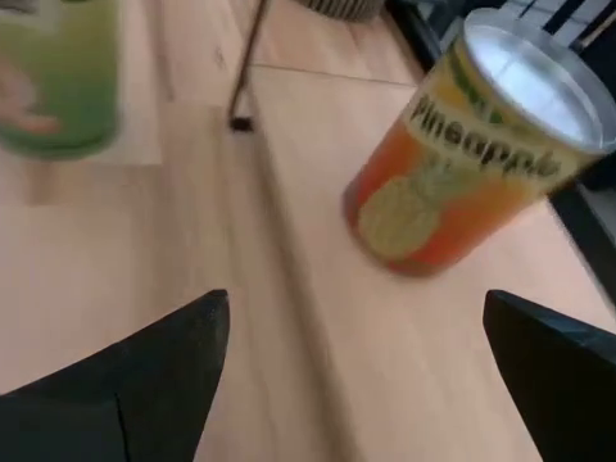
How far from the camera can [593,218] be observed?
1.90m

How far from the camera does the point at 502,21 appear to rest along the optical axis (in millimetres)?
159

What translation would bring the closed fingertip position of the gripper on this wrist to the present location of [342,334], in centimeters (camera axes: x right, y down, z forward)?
(0.0, 2.5, 6.9)

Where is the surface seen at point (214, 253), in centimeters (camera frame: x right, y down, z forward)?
(-4.9, 1.2, 22.5)

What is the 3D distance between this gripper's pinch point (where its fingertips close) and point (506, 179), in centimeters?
7.7

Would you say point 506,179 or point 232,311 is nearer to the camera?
point 506,179

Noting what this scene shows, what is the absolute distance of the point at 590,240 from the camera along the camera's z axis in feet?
5.91

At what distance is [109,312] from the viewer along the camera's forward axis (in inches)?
7.56

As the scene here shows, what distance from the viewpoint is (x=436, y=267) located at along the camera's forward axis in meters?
0.20

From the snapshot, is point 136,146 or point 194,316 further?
point 136,146

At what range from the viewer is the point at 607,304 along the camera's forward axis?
246mm

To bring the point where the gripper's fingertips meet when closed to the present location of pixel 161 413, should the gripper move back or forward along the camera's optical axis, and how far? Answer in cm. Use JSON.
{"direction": "back", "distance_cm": 3.7}

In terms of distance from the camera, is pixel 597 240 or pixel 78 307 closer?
pixel 78 307

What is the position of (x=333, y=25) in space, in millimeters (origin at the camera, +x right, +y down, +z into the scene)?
(24, -194, 392)

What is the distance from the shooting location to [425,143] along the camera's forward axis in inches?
6.09

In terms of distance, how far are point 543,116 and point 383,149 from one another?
0.07 metres

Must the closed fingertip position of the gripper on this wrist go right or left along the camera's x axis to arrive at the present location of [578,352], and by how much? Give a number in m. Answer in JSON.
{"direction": "right", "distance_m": 0.033}

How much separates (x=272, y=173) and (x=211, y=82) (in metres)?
0.12

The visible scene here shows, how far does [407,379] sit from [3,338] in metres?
0.17

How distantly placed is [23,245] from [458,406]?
0.682 ft

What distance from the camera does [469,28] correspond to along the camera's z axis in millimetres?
145

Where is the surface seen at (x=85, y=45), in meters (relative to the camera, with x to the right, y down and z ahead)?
(-0.093, -0.078, 0.178)

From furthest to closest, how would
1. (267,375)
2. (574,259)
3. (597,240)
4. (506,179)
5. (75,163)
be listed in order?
1. (597,240)
2. (574,259)
3. (75,163)
4. (267,375)
5. (506,179)

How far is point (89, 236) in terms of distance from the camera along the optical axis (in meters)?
0.21

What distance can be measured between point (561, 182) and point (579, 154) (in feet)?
0.06

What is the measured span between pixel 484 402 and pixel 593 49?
2246 mm

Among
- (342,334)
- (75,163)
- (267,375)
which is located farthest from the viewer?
(75,163)
